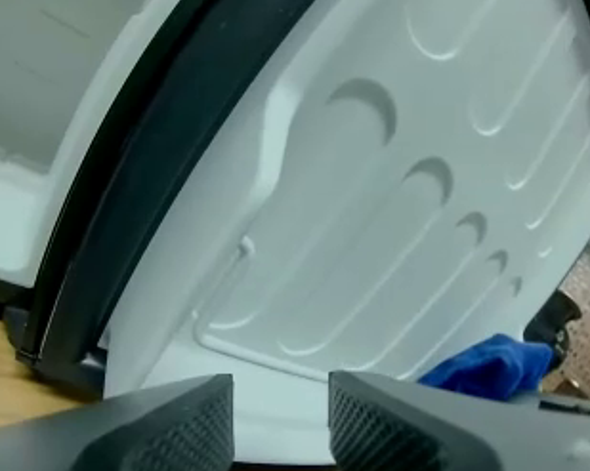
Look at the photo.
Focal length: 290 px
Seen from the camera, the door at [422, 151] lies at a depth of 0.145 metres.
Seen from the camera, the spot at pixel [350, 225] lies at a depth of 0.152 metres.
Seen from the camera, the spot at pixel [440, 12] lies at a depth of 0.113 metres.
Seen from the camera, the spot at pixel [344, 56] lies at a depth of 0.110 metres.
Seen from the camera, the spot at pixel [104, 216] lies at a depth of 0.101 metres.
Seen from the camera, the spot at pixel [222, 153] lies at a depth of 0.097 metres.
